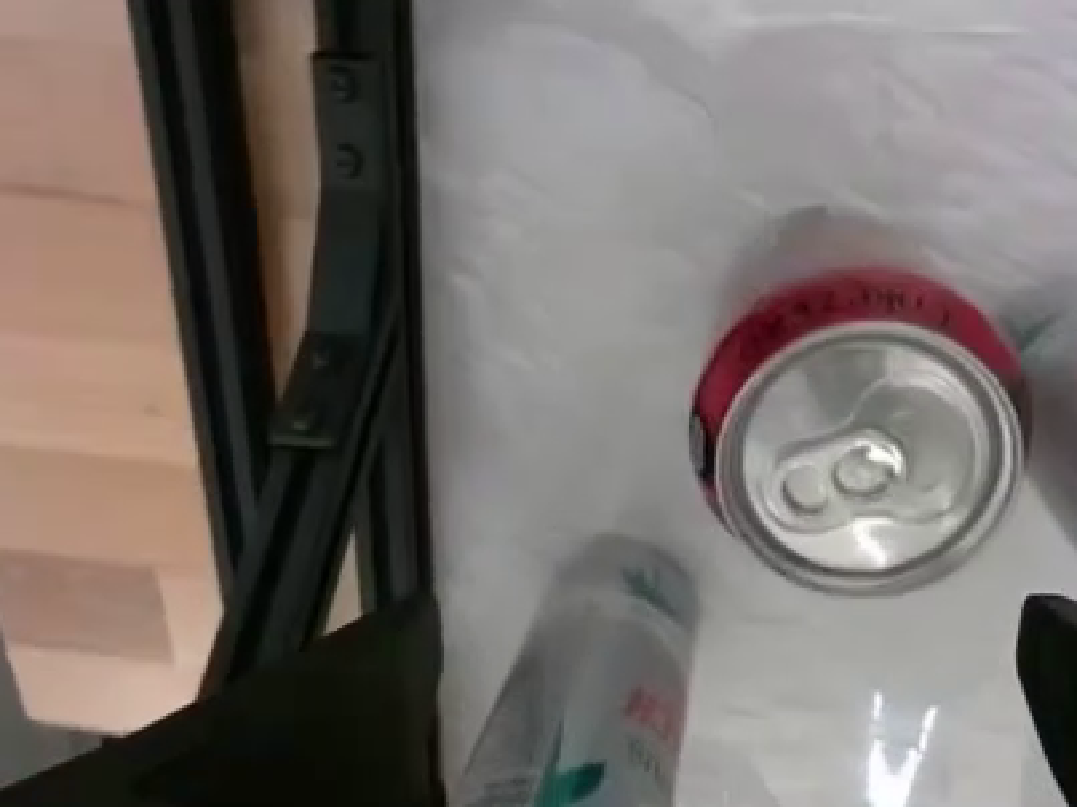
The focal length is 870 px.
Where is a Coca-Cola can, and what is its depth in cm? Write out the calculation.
Pixel: (859, 391)
Opposite edges: (714, 350), (1020, 479)
Apparent size = √((1020 - 714)² + (479 - 350)²) = 332 px
True size ≈ 5.8 cm
Distance from the camera = focal length × true size / apparent size = 870 × 5.8 / 332 = 15.2 cm
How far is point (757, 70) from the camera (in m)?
0.241
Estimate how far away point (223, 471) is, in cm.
27.1
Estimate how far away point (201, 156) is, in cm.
22.7
